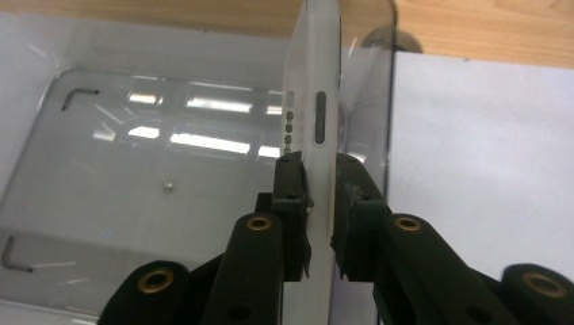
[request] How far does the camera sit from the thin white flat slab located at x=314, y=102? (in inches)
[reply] 3.4 in
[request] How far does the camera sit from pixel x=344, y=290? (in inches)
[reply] 6.9 in
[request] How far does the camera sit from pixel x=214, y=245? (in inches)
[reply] 7.3 in
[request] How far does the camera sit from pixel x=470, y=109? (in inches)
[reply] 8.1 in
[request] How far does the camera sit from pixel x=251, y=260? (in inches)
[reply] 2.4 in
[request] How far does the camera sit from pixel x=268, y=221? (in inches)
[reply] 2.9 in
